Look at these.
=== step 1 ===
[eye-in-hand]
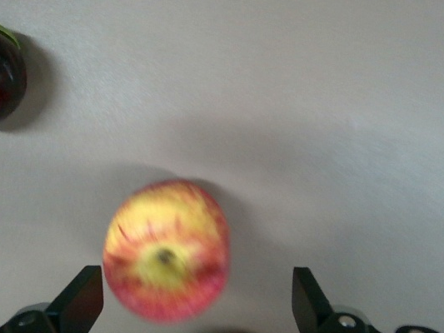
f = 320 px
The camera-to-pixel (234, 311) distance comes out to 23.6 cm.
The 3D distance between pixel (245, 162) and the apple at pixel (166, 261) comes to 8.8 cm.
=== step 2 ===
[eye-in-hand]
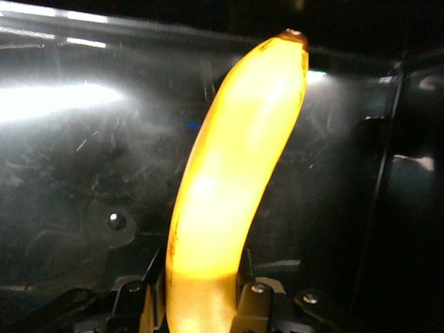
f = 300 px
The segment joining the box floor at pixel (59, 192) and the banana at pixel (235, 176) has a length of 10.8 cm.
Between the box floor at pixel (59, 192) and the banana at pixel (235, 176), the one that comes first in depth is the banana.
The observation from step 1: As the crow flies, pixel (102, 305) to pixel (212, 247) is 5.9 cm.
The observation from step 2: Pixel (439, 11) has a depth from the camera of 11.7 cm.
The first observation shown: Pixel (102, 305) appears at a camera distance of 15.1 cm.
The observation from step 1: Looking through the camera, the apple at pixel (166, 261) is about 16.3 cm away.
